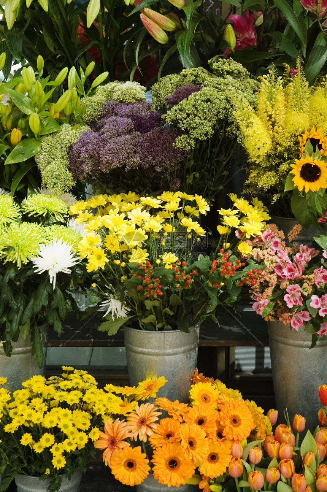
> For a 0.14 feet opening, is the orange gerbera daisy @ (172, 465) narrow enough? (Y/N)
N.
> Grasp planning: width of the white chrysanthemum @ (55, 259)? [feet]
0.4 feet.
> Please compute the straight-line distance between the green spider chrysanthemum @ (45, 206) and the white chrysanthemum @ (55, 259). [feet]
0.7 feet.
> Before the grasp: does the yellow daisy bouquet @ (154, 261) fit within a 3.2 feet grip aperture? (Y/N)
Y.
